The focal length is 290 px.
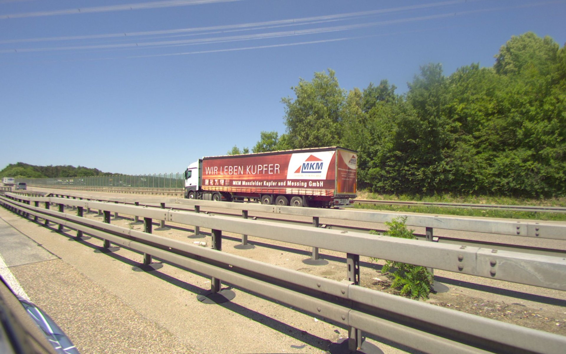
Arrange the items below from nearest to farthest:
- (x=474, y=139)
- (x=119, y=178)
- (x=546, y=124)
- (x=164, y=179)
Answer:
(x=546, y=124)
(x=474, y=139)
(x=164, y=179)
(x=119, y=178)

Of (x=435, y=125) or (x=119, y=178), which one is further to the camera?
(x=119, y=178)

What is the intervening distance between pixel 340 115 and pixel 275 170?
14.8m

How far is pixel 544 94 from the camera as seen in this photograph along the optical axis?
21149 millimetres

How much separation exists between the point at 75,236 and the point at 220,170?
54.1ft

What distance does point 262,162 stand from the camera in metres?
21.1

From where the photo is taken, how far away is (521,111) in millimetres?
21198

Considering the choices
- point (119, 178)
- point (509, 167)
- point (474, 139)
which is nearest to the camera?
point (509, 167)

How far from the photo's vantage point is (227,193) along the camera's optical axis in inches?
1025

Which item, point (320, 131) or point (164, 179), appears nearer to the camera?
point (320, 131)

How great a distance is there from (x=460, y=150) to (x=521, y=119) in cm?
430

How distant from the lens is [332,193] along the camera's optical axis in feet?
55.8

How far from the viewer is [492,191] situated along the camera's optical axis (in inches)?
876

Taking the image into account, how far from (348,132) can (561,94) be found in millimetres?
15534

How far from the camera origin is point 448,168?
2350 cm

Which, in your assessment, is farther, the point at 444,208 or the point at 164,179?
the point at 164,179

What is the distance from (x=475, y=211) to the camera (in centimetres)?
1933

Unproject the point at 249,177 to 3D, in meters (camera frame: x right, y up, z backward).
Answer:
(-2.18, -0.12, -21.84)

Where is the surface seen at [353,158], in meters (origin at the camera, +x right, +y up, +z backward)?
(4.13, 0.92, -16.34)

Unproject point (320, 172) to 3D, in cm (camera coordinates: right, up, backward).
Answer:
(254, 22, -1766)

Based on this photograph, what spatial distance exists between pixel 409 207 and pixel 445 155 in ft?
18.0

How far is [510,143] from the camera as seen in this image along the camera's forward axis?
22.5 m

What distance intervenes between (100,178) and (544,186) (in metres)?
79.3
